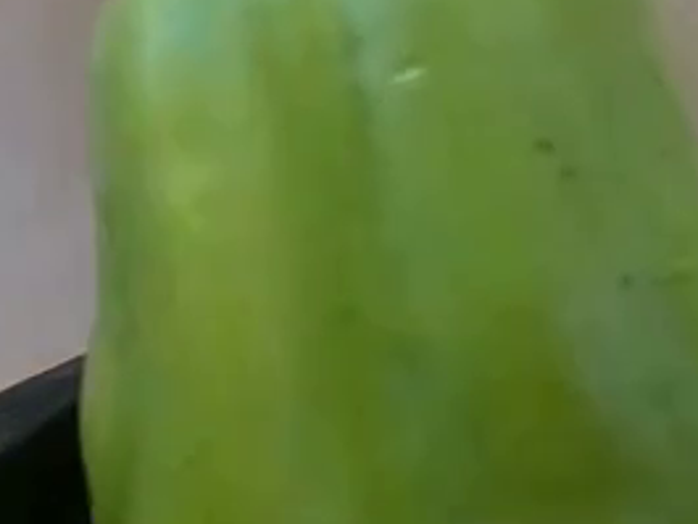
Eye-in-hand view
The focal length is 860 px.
- distance camera to the surface at (x=309, y=19): 6.0 cm
- direct distance the surface at (x=209, y=201)–the surface at (x=77, y=325): 5.8 cm
- the surface at (x=51, y=425) observed depth: 8.3 cm
- depth of the surface at (x=201, y=348): 6.3 cm
- farther of the surface at (x=209, y=201) and the surface at (x=77, y=325): The surface at (x=77, y=325)
